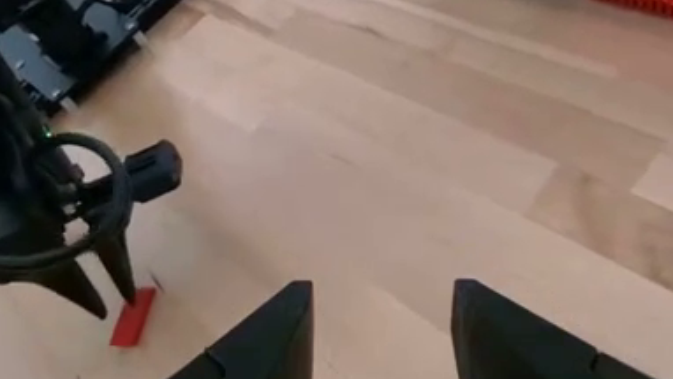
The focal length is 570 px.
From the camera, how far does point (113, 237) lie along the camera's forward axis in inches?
15.07

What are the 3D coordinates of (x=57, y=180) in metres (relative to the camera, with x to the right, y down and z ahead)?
(-0.174, -0.005, 0.355)

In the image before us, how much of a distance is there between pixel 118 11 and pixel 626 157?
55.7 centimetres

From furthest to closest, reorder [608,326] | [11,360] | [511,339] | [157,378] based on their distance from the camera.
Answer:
[11,360]
[157,378]
[608,326]
[511,339]

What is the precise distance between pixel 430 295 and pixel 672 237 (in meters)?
0.147

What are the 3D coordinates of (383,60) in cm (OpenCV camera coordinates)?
(4.1, -11.3, 50.7)

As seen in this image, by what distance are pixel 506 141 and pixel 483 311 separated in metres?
0.344

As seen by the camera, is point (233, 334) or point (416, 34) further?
point (416, 34)

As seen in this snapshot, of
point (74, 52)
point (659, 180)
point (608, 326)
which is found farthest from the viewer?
point (74, 52)

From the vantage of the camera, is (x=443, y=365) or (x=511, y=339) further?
(x=443, y=365)

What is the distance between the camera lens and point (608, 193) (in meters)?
0.366

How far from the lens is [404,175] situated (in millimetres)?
427

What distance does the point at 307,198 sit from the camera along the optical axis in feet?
1.458

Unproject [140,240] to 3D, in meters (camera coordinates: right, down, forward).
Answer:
(-0.165, 0.043, 0.478)

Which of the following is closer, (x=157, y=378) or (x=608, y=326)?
(x=608, y=326)

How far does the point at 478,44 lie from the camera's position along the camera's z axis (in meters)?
0.479

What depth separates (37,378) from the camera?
431 mm

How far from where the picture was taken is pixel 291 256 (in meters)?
0.419

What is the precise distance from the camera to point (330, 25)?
0.559 m

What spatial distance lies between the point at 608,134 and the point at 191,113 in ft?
1.197

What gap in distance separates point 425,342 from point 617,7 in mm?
308

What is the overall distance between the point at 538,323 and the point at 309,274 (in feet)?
1.070

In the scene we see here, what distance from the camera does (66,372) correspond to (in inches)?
16.71
